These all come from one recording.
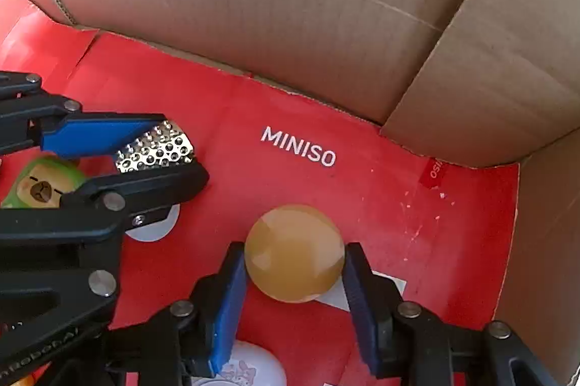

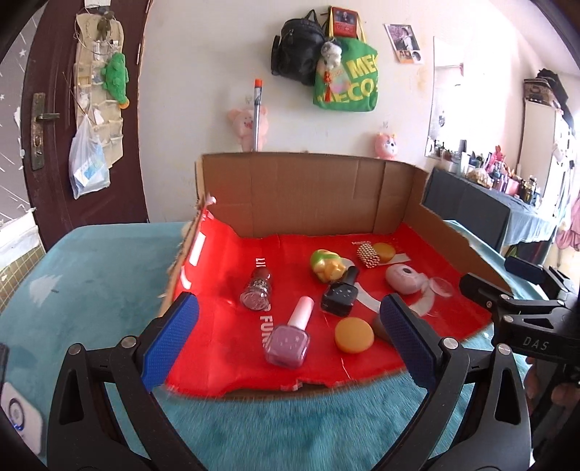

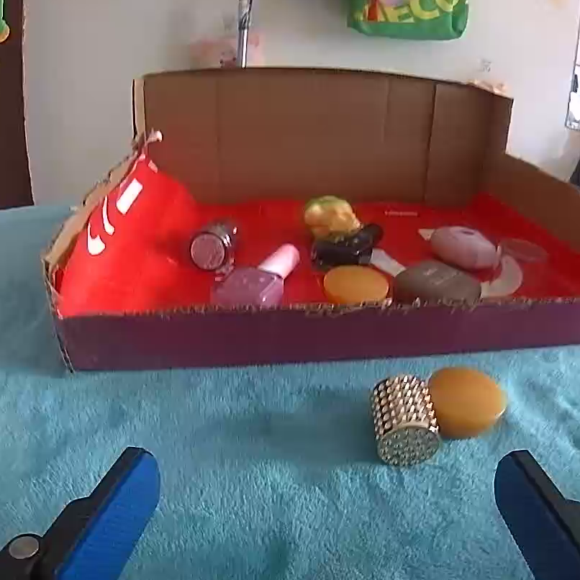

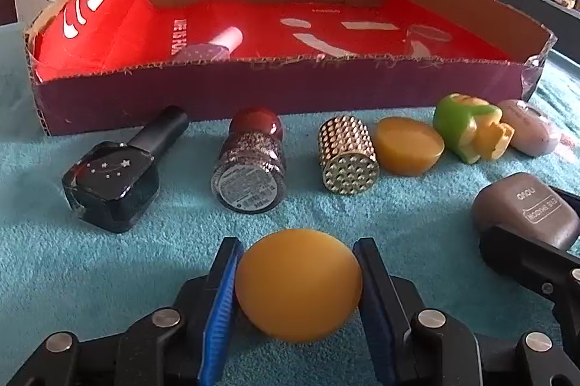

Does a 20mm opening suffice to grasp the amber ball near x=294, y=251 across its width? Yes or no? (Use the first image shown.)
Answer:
no
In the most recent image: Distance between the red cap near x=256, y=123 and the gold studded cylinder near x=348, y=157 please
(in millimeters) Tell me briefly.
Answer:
Going straight from the red cap near x=256, y=123 to the gold studded cylinder near x=348, y=157 covers 45mm.
